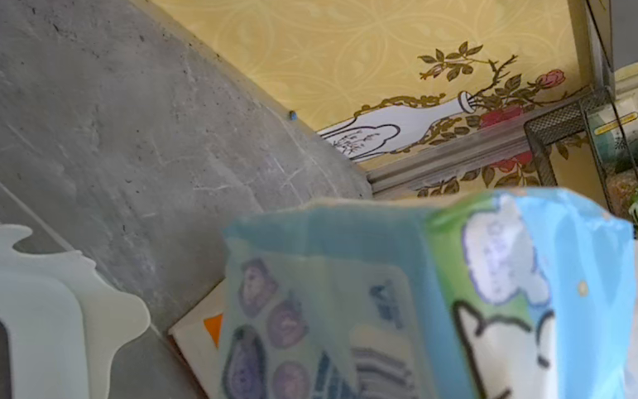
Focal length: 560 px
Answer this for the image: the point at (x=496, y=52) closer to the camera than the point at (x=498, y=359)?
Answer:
no
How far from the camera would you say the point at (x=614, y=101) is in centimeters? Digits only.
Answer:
70.1
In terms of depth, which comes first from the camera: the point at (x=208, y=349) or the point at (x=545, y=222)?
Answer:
point at (x=545, y=222)
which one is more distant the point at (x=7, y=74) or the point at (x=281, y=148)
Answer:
point at (x=281, y=148)
